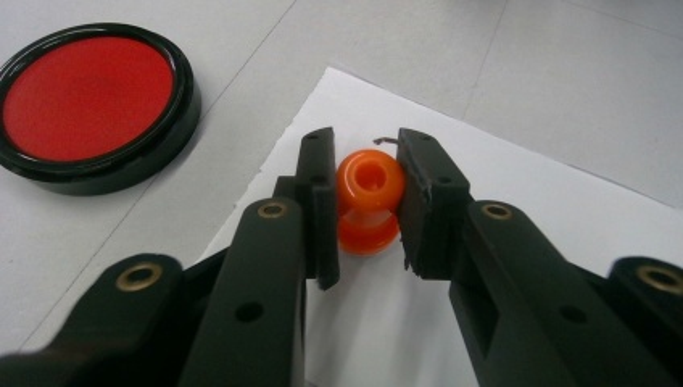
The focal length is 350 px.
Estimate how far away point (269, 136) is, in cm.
13.1
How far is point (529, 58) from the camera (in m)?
0.156
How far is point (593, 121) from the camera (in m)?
0.143
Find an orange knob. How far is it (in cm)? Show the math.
Location: (371, 181)
Endpoints: (370, 150), (370, 253)
Size in the image = 253 - 150 = 103 px
Real size ≈ 3.2 cm
Distance = focal length * real size / size in the image = 350 * 3.2 / 103 = 10.9 cm
